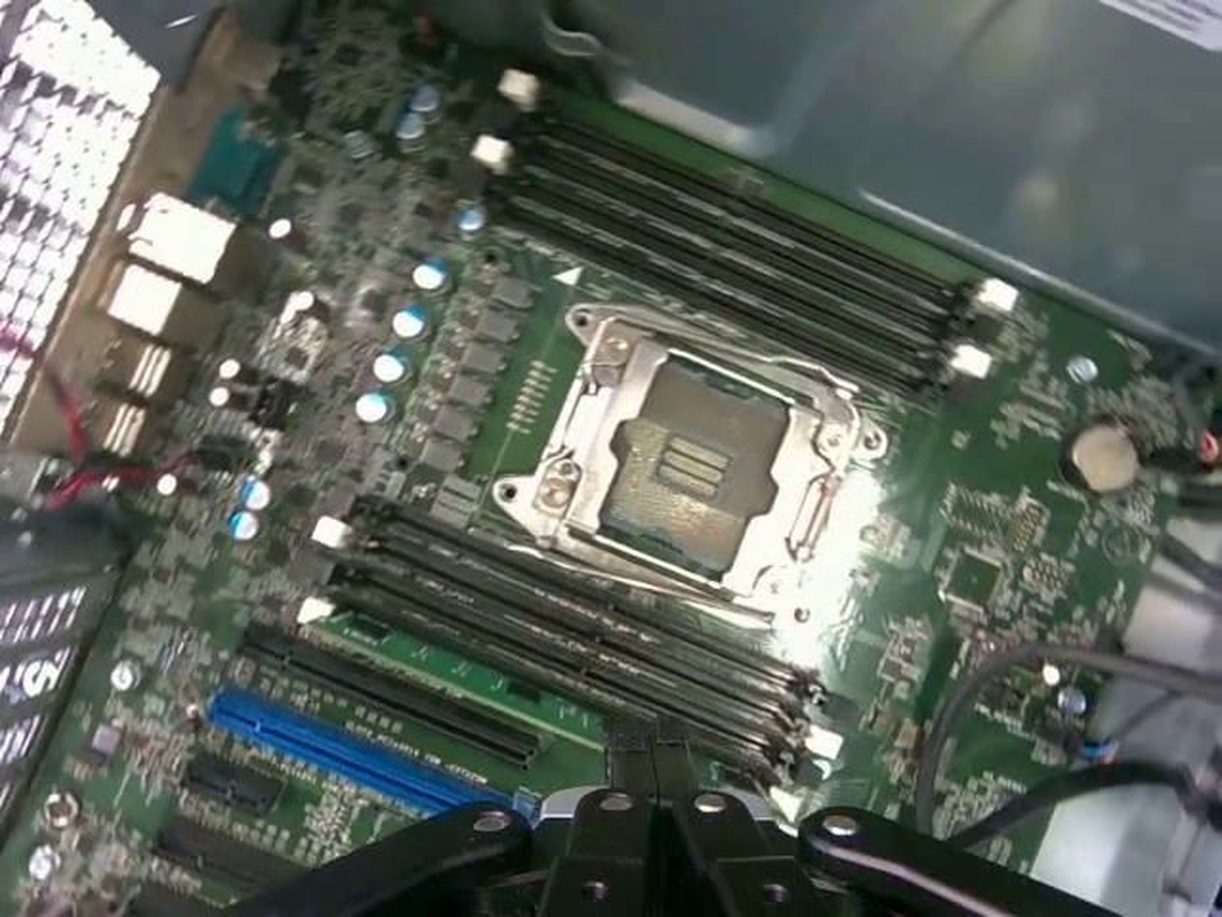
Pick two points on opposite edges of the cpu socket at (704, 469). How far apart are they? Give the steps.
Physical size ~ 8.4 cm
Edge pixels: (558, 419), (829, 512)
Size in the image = sqrt((829 - 558)**2 + (512 - 419)**2) = 287 px
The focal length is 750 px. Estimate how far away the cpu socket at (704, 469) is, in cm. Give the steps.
Distance from the camera = focal length * physical size / size in the image = 750 * 8.4 / 287 = 22.0 cm
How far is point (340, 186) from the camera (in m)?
0.224
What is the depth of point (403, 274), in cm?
22.3
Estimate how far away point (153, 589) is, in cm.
22.0
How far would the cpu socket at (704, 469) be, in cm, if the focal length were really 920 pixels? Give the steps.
Distance from the camera = focal length * physical size / size in the image = 920 * 8.4 / 287 = 26.9 cm
